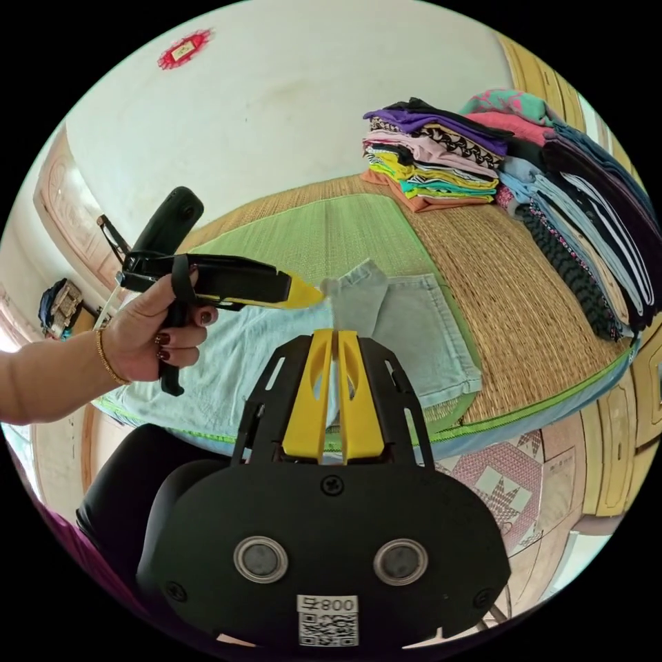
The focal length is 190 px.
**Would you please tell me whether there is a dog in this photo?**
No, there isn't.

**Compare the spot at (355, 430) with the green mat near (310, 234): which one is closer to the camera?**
The spot at (355, 430).

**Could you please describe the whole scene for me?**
A round, fisheye view shows a room where light blue denim is laid out on a woven surface, with stacks of folded clothes further back. A hand reaches in from the left holding a black and yellow gripper device, and another black gripper with yellow jaws fills the lower foreground.

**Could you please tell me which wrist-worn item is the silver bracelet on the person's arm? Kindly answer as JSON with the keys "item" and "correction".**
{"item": "bracelet", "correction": "The bracelet on the person's wrist is gold-coloured, not silver."}

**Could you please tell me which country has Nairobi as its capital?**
Kenya

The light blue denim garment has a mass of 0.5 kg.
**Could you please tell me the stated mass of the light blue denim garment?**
0.5 kg

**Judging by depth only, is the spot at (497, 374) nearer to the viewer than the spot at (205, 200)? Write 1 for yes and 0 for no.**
1

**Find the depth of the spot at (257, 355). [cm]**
36.4 cm.

